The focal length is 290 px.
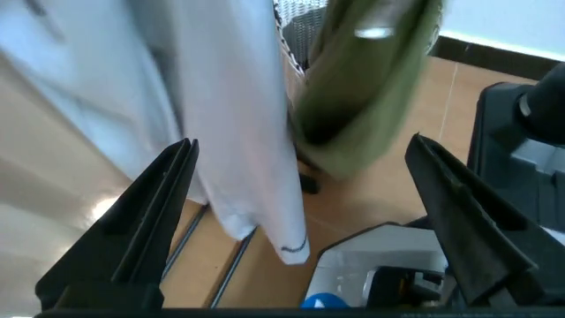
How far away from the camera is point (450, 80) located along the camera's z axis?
106.5 centimetres

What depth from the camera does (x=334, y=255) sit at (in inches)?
23.21

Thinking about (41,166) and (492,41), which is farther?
(492,41)

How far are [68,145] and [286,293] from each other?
612 millimetres

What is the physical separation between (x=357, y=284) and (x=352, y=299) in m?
0.03

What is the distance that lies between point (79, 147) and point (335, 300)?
2.070 ft

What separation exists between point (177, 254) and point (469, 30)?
4.008 feet

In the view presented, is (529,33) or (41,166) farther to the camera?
(529,33)

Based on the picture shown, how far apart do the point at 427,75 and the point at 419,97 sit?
0.12 metres

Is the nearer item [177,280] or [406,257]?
[406,257]

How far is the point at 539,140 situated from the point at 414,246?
0.28 meters

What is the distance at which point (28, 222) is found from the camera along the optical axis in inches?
23.17

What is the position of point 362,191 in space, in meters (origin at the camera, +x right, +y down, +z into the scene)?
(0.256, 0.095, 0.861)

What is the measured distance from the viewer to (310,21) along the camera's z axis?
87.9cm

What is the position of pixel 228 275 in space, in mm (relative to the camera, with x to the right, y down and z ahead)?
(-129, 304, 755)

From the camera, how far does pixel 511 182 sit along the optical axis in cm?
33.7

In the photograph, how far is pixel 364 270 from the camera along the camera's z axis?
1.843 ft

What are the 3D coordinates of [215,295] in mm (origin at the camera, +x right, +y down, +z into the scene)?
(-156, 348, 733)

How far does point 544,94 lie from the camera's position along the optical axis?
322 mm

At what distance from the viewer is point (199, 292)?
2.426ft

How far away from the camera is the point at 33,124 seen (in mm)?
541

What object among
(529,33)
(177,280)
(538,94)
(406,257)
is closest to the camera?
(538,94)

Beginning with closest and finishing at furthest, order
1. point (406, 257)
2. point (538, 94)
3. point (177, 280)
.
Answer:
point (538, 94) → point (406, 257) → point (177, 280)
